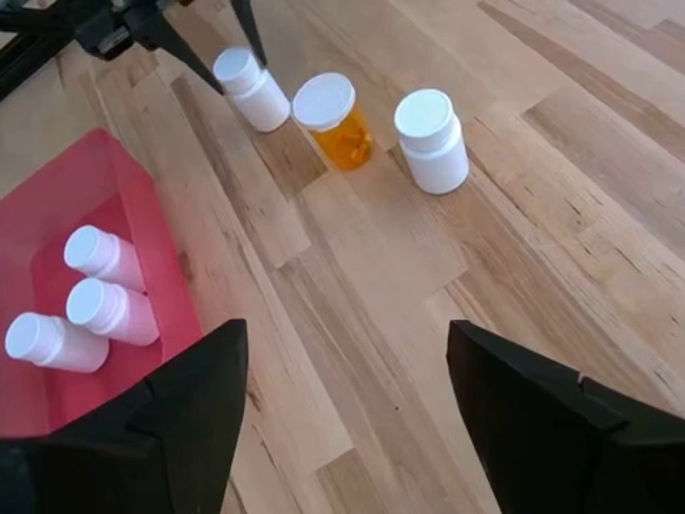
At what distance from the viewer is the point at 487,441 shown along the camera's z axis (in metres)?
0.09

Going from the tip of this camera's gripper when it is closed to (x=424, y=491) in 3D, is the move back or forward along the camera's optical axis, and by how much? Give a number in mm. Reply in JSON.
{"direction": "forward", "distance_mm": 167}

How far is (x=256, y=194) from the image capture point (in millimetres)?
401

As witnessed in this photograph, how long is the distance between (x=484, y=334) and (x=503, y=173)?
258 millimetres

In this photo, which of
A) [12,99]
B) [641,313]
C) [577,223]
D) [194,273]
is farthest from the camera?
[12,99]

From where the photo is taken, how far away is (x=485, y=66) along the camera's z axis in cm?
36.8

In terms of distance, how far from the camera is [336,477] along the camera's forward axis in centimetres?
29.5

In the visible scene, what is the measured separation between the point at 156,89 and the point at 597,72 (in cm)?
42.8

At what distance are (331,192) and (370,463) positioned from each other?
0.662ft

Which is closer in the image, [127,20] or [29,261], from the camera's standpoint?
[127,20]

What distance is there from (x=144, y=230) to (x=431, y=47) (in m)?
0.28

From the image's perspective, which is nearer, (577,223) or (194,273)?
(577,223)

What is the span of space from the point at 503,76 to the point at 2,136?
0.62 meters

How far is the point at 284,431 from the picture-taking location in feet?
1.04

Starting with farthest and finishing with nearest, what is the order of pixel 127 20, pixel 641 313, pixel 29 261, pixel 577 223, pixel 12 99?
pixel 12 99, pixel 29 261, pixel 127 20, pixel 577 223, pixel 641 313

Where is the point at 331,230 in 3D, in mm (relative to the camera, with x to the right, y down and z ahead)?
(-9, -21, 362)

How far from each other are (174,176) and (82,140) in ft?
0.29

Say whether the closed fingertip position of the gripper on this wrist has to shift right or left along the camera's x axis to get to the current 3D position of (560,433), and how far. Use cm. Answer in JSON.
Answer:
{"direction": "right", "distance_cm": 2.8}

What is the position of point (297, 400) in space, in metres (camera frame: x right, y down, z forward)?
(-0.032, 0.100, 0.322)

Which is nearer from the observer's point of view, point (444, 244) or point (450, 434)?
point (450, 434)

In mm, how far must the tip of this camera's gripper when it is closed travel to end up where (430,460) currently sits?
206

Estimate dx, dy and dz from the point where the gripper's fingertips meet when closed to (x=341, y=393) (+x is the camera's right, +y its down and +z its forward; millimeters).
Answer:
(-4, 73, 204)

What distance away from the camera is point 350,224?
1.175 ft

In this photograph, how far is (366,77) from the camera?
40.5cm

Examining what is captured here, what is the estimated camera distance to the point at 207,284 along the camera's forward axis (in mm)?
384

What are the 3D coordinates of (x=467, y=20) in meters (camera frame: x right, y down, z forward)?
(0.103, -0.196, 0.390)

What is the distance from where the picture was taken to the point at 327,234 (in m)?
0.36
